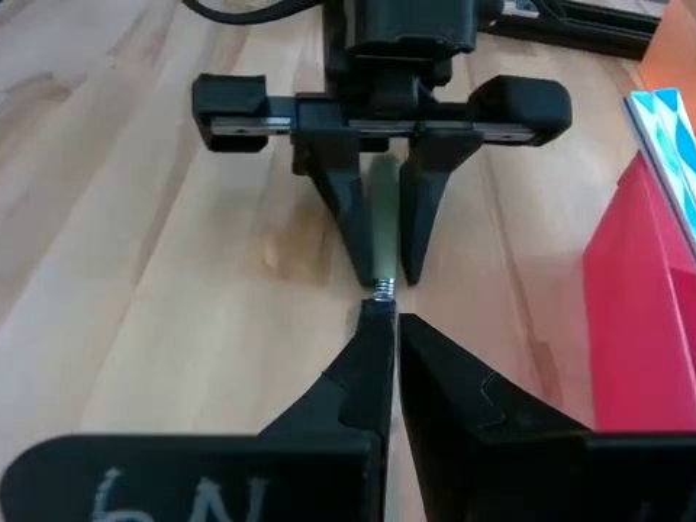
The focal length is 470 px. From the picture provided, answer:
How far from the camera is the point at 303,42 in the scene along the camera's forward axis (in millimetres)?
391

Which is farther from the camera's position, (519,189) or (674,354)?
(519,189)

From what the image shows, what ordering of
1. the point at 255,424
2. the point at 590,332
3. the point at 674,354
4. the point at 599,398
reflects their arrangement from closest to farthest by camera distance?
the point at 674,354 < the point at 255,424 < the point at 599,398 < the point at 590,332

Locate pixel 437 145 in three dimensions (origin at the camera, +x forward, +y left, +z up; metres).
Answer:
(0.233, -0.044, 0.057)

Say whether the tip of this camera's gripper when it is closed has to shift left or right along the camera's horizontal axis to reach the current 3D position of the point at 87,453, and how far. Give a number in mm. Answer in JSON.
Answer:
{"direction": "left", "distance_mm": 32}

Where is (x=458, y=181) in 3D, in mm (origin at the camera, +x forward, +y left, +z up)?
(300, -71, 51)

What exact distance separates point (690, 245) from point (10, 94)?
0.388m

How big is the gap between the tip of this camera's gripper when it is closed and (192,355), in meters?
0.122

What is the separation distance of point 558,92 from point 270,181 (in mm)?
163

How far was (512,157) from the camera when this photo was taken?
325mm

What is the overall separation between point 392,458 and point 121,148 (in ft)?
0.745

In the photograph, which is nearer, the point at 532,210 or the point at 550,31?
the point at 532,210

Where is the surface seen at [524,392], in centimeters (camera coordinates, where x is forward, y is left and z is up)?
(7.0, -2.7, -2.0)

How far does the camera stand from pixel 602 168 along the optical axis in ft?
1.089

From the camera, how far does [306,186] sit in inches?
10.93

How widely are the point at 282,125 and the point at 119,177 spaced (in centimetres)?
10.2

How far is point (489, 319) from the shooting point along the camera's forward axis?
0.765 feet

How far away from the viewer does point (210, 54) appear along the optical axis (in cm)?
35.9

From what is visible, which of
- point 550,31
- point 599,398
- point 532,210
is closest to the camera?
point 599,398

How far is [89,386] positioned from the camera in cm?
18.6

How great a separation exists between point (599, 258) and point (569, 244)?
0.033 m

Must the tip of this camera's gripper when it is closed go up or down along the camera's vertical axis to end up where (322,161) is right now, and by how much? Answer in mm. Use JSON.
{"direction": "up", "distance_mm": 65}

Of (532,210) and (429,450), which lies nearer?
(429,450)

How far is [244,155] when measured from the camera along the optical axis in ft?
0.943

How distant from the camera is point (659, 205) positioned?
0.716ft

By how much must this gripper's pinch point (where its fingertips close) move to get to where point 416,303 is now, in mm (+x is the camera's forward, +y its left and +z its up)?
(124, -21, -3)

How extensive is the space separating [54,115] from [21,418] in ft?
0.637
